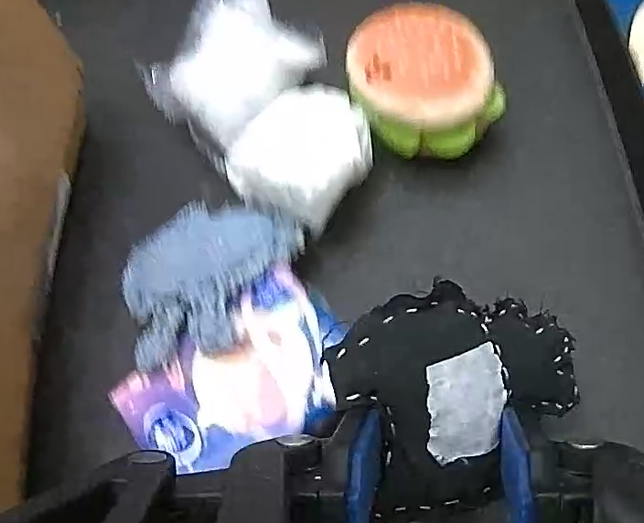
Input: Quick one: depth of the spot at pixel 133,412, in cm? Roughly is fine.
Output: 20 centimetres.
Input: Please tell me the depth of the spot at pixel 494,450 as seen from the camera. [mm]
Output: 118 millimetres from the camera.
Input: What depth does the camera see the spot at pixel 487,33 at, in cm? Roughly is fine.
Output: 27 centimetres.
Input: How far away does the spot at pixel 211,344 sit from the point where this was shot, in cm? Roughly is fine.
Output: Looks like 20 centimetres.
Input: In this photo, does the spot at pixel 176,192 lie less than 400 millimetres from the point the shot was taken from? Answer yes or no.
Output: Yes
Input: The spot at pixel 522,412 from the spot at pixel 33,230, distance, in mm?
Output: About 183 millimetres apart.
